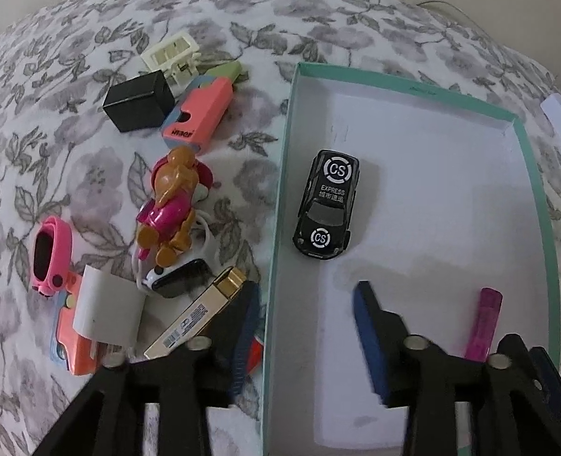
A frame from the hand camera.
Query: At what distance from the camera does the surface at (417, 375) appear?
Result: 6.4 centimeters.
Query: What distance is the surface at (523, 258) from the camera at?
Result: 18.6 centimeters.
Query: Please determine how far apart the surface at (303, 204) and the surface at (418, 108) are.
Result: 15.5 centimeters.
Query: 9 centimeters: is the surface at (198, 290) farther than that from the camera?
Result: Yep.
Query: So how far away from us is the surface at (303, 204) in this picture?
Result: 18.1 centimeters.
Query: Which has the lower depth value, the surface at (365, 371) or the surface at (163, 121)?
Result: The surface at (365, 371).
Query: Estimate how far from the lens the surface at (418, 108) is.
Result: 22.8 centimeters.
